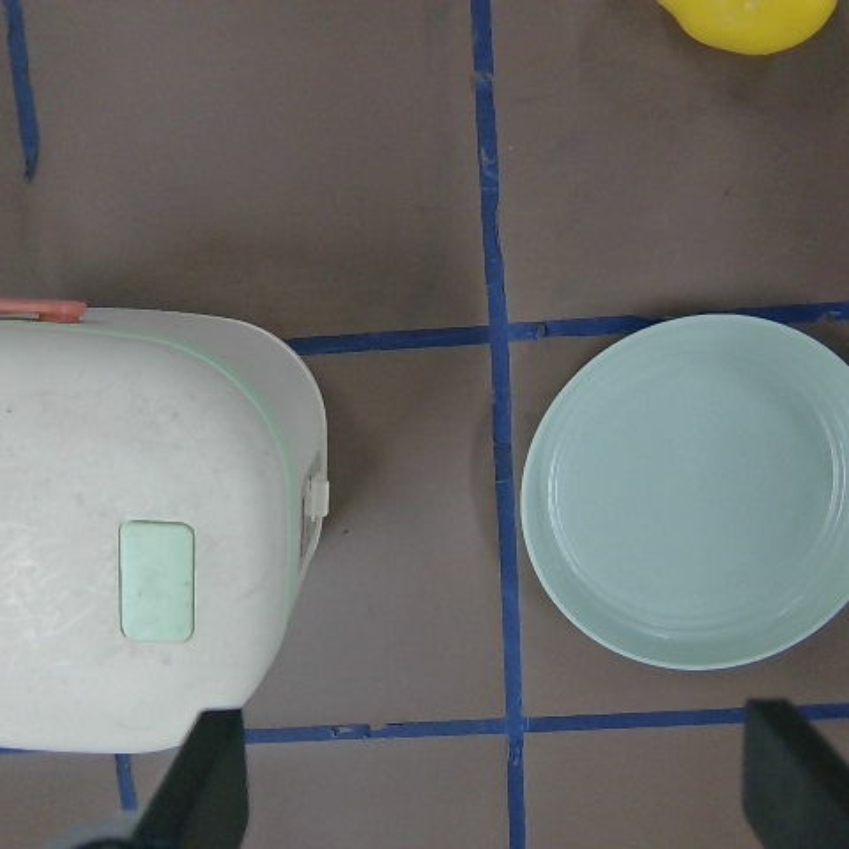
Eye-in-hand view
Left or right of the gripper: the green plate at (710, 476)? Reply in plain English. I'd say right.
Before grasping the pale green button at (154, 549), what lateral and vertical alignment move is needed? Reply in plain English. 10.8 centimeters left and 0.3 centimeters up, then it's aligned.
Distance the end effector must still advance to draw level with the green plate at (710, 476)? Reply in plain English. Roughly 29.8 centimeters.
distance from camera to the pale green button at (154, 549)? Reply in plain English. I'd say 28.6 centimeters.
